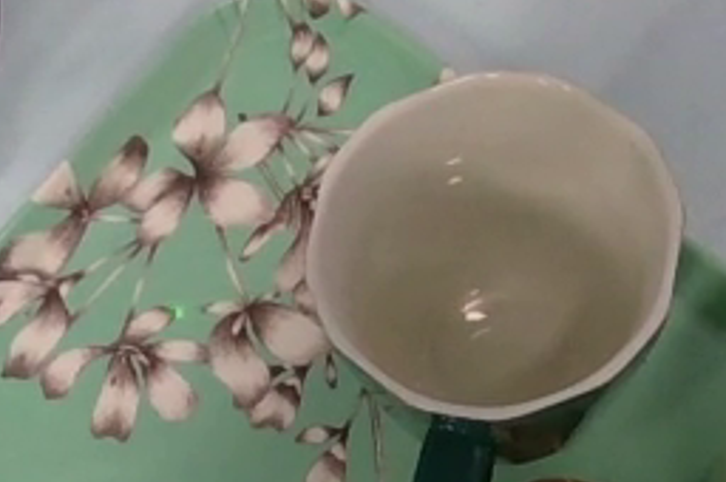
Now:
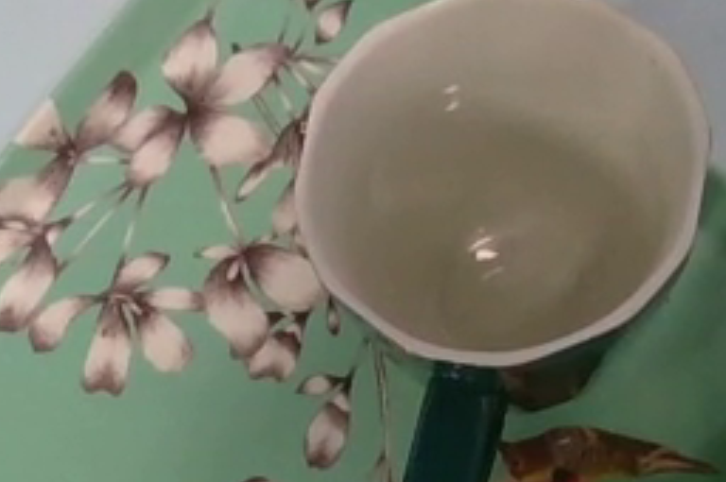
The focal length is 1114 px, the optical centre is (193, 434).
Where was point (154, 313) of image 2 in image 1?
[161, 364]
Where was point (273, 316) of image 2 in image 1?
[275, 369]
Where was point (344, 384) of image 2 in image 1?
[341, 434]
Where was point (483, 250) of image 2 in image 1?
[474, 312]
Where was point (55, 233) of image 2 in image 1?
[67, 287]
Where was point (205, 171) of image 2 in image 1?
[212, 231]
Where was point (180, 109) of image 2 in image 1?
[188, 172]
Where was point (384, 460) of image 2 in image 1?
out of view
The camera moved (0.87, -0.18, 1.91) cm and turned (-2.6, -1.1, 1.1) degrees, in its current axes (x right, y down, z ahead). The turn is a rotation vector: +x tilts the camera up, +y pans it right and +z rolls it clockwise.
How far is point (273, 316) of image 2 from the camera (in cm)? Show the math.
Same point in image 1: (275, 369)
Lens distortion: small
Corrected for the turn = (275, 369) rotated by (2.6, 1.1, -1.1) degrees = (295, 316)
Parallax in x = 295 - 273 = 22 px
Pixels from centre = 295 - 193 = 102 px
Depth = (focal length * move right - pixels from centre * move ahead) / parallax = (1114 * 0.87 - 102 * 1.91) / 22 = (969.18 - 194.82) / 22 = 774.36 / 22 = 35.2 cm
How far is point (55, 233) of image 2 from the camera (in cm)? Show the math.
Same point in image 1: (67, 287)
Lens distortion: small
Corrected for the turn = (67, 287) rotated by (2.6, 1.1, -1.1) degrees = (85, 238)
Parallax in x = 85 - 55 = 30 px
Pixels from centre = 85 - 193 = -108 px
Depth = (focal length * move right - pixels from centre * move ahead) / parallax = (1114 * 0.87 - (-108) * 1.91) / 30 = (969.18 - (-206.28)) / 30 = 1175.46 / 30 = 39.2 cm
